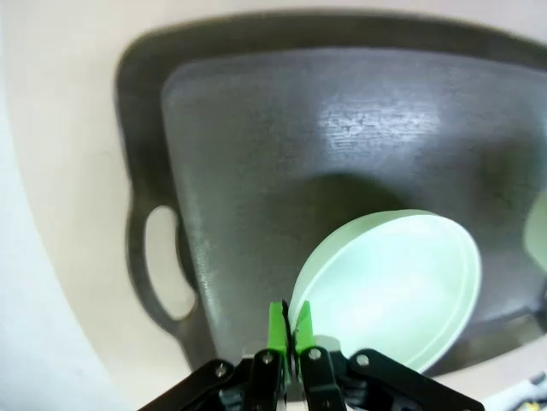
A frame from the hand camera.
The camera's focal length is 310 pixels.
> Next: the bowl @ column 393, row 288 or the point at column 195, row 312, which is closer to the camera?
the bowl @ column 393, row 288
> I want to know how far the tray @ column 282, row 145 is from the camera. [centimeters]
17.7 centimeters
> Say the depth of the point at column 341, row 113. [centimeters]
16.9 centimeters
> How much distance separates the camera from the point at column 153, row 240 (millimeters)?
194 millimeters
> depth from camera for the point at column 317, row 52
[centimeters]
15.6 centimeters
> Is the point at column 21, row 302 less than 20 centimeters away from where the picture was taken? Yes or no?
no
